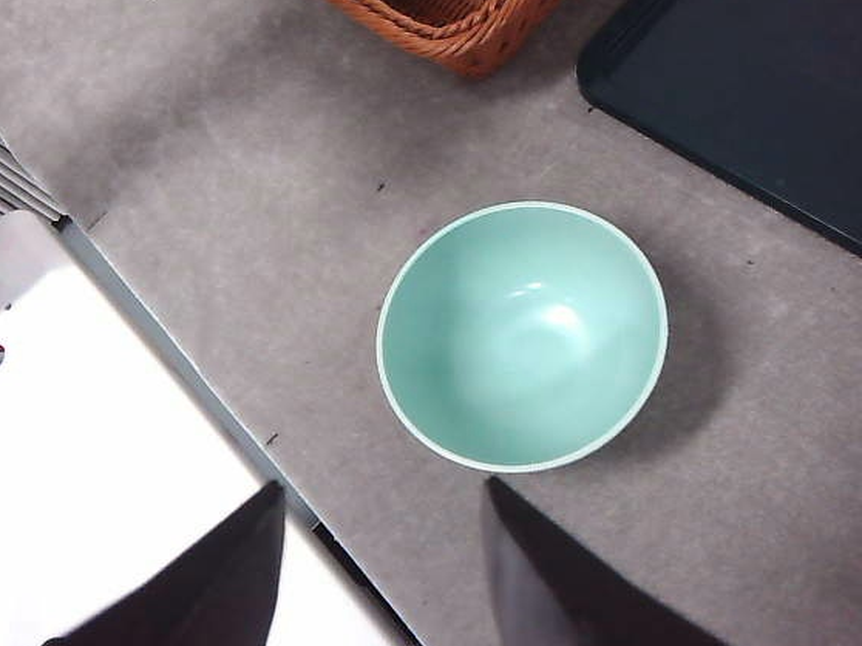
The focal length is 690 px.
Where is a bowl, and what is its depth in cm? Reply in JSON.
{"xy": [524, 320], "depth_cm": 34.5}
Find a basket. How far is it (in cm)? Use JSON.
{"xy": [468, 23], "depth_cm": 34.5}
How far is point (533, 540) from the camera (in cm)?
9.7
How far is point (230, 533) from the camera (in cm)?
10.0
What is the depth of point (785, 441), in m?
0.29
